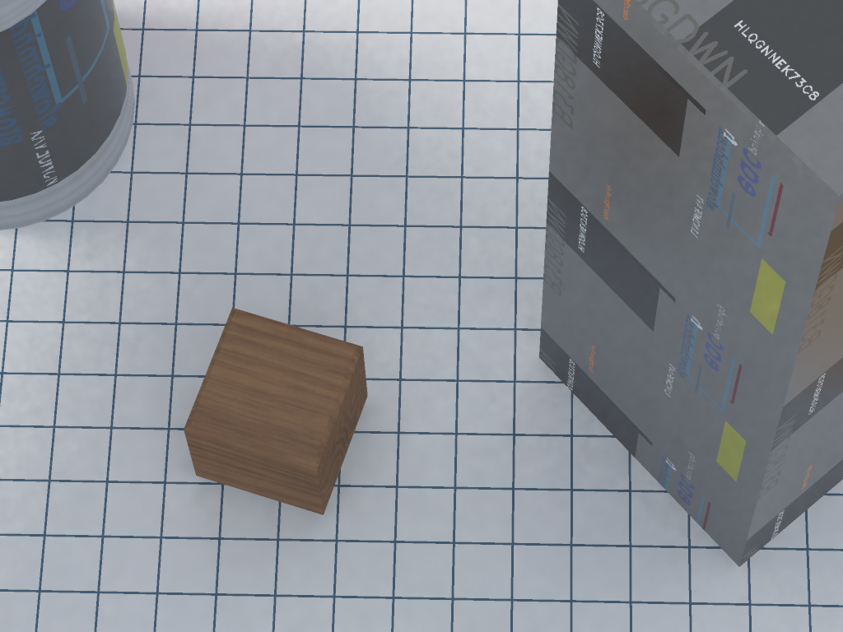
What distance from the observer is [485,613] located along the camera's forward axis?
0.610m

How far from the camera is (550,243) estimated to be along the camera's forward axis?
57.6cm

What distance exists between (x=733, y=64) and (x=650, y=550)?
0.188m

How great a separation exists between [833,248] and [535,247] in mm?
190

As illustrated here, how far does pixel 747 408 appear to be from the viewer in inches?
21.34

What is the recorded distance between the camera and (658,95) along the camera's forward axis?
0.477m

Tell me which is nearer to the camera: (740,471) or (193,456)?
(740,471)

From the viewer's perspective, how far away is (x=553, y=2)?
677 millimetres

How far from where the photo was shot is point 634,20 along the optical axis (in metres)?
0.464

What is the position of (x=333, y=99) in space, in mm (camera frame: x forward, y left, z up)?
(666, 22, 54)

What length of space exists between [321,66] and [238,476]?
0.115 metres

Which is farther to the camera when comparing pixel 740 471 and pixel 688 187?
pixel 740 471

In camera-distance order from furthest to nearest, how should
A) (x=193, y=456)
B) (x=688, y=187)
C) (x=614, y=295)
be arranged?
1. (x=193, y=456)
2. (x=614, y=295)
3. (x=688, y=187)

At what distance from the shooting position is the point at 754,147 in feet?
1.501

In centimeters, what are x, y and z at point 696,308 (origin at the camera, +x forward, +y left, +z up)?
(52.9, -5.4, 0.2)

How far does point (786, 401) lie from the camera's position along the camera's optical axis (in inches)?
20.61

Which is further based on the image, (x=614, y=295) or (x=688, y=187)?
(x=614, y=295)

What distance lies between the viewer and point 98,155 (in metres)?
0.646

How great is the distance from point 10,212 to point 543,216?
0.424 ft

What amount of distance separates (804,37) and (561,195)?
0.104 meters

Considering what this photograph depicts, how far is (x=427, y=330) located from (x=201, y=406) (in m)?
0.067

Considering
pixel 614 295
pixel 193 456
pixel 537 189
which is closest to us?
pixel 614 295

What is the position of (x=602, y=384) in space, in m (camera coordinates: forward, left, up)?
(0.609, -0.041, -0.016)
